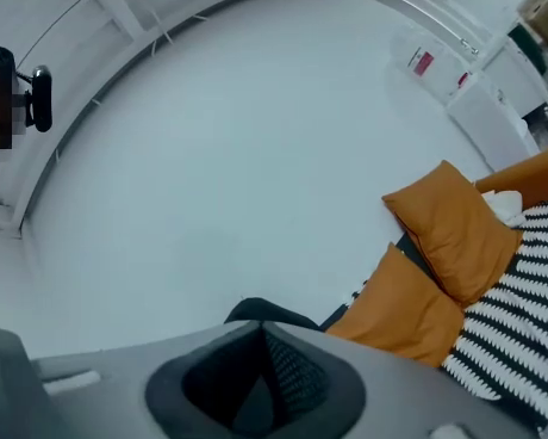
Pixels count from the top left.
What distance is there between the spot at (x=346, y=224) and the spot at (x=273, y=196)? I need it in centimetres. Roughly is fine.
33 cm
200 cm — is the spot at (x=365, y=104) closer than that to the camera?
yes
At what distance from the camera does the spot at (x=273, y=196) appear? I need it in centimetres. Roughly is fine.
77 cm
Give the depth of the spot at (x=362, y=106) relative to the camera. I need it in centimetres. Roughly is fine.
83 cm
How far is the spot at (x=346, y=224) from me, looking through this camera? I need it in centimetres. Roughly is fine.
73 cm
Distance of the spot at (x=181, y=229) from the lens? I need it in centimetres. Roughly is fine.
76 cm
distance camera the spot at (x=402, y=171)
I need it in centimetres. Roughly is fine.
75 cm
